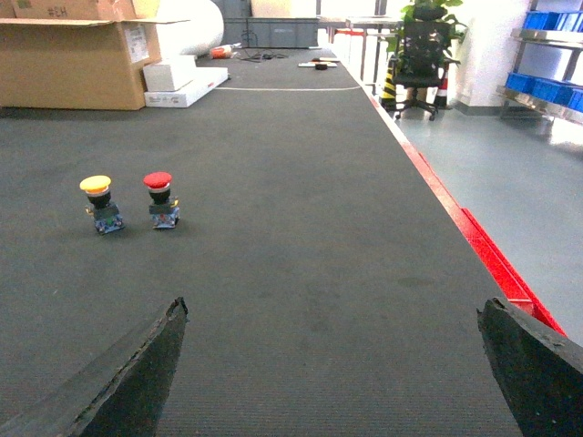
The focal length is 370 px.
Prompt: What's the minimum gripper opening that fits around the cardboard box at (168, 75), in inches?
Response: Approx. 3.8 inches

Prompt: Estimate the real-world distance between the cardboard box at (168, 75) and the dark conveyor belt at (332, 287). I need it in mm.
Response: Approx. 1004 millimetres

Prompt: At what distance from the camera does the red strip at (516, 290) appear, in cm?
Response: Approx. 44.0 centimetres

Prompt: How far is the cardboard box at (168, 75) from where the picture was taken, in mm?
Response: Approx. 1148 millimetres

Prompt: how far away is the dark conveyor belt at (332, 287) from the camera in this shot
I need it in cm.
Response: Approx. 44.0 centimetres

